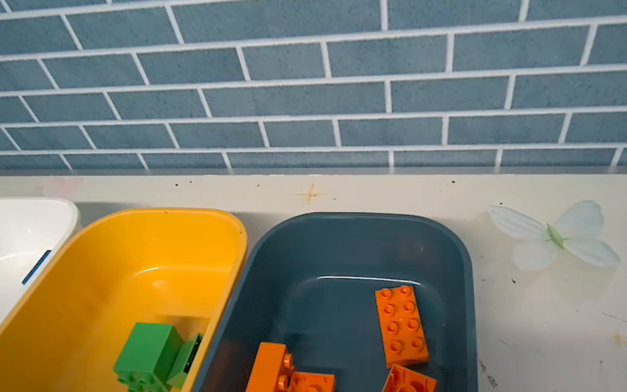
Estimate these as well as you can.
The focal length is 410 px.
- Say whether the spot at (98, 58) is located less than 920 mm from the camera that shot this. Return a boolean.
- True
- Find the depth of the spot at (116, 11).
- 472 mm
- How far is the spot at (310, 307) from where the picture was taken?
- 345 mm
